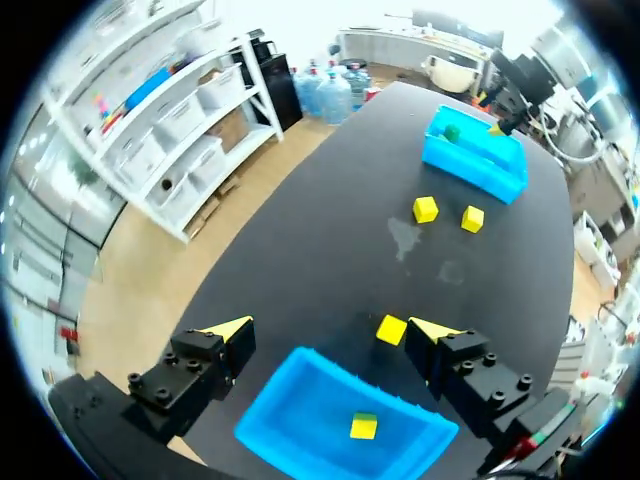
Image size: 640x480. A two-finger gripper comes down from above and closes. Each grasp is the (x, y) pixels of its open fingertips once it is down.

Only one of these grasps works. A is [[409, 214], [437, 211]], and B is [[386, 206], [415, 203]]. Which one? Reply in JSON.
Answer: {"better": "A", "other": "finger_hits_object"}

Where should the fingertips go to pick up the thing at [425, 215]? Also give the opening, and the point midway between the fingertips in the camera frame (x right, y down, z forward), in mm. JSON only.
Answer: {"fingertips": [[402, 207], [444, 217]], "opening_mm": 78, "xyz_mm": [159, -54, 328]}

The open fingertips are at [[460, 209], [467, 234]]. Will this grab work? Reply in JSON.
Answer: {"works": true}

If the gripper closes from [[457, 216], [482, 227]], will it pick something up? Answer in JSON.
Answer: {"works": true}

